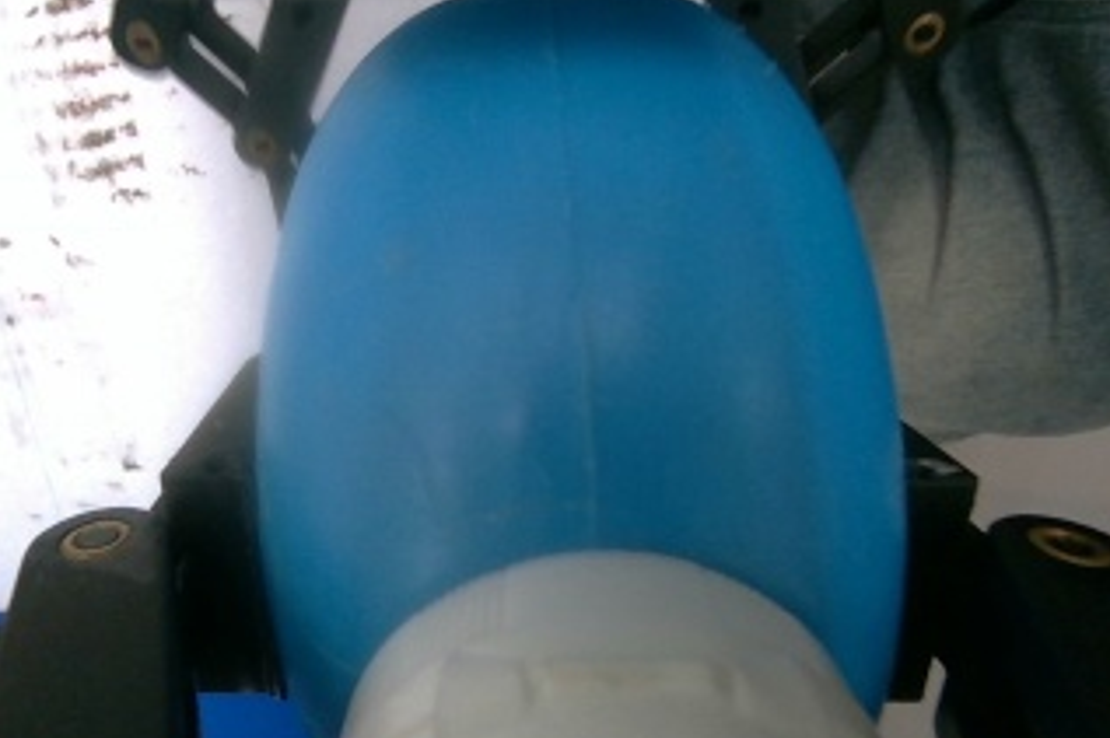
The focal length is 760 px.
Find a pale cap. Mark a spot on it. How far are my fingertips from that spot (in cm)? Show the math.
Where the fingertips would meet: pixel (520, 421), depth ≈ 11.4 cm
Pale cap: pixel (590, 687), depth ≈ 5.1 cm
Ahead = object depth - fingertip depth = 5.1 - 11.4 = -6.3 cm
Right of the fingertips ≈ -0.1 cm
Down from the fingertips ≈ 1.4 cm
Total distance = sqrt(ahead^2 + right^2 + down^2) = sqrt((-6.3)^2 + (-0.1)^2 + 1.4^2) = 6.5 cm
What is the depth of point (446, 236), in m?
0.070
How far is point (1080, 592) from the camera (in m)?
0.066
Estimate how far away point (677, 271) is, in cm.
6.8
